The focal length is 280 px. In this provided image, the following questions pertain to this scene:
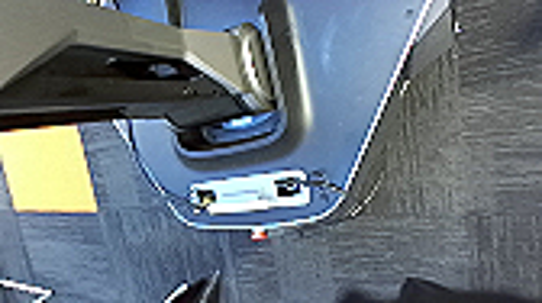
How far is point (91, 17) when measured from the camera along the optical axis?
21.1 centimetres

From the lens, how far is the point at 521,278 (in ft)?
1.934

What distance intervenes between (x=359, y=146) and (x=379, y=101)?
66mm

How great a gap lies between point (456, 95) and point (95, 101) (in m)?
0.640

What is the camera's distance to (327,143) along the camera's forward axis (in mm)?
411

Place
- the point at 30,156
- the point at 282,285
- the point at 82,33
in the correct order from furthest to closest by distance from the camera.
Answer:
the point at 30,156 → the point at 282,285 → the point at 82,33

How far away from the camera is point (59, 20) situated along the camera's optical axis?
0.189 metres

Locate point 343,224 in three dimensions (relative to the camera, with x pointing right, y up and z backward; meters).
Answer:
(0.208, -0.182, -0.729)

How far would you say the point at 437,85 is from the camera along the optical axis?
584mm

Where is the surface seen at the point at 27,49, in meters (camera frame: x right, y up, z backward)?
(-0.144, 0.063, -0.170)

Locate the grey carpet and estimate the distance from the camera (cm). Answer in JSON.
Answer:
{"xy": [475, 185], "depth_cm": 58.9}

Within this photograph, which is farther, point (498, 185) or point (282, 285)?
point (282, 285)

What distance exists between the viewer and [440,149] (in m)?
0.603

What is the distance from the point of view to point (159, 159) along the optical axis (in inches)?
21.53

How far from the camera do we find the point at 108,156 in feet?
3.345

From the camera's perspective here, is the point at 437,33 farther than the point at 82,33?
Yes

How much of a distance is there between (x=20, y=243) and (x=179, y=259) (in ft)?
3.334

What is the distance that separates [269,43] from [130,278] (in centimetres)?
110.4
